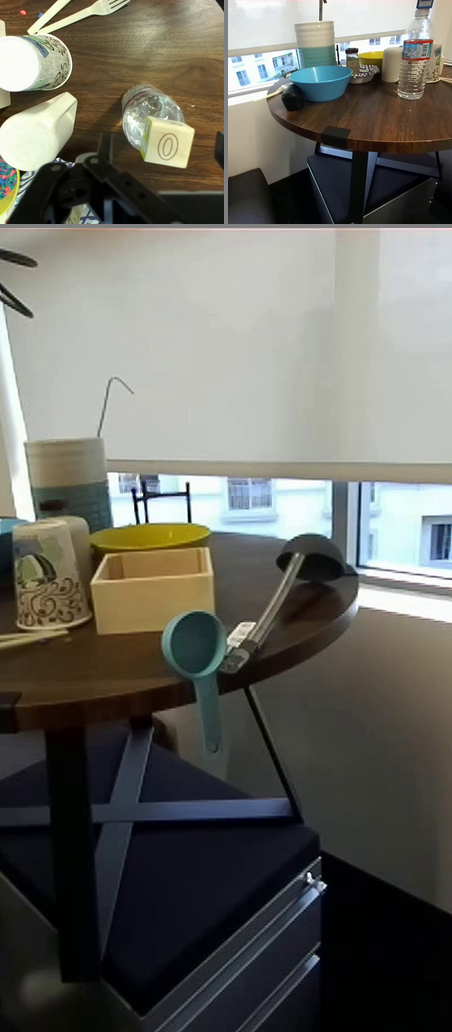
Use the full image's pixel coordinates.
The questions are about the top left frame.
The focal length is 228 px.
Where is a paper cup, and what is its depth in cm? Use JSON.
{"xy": [55, 62], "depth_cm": 30.6}
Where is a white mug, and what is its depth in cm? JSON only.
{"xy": [37, 133], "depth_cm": 28.5}
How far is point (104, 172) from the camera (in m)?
0.109
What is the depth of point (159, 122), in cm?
16.0
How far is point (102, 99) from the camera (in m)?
0.384
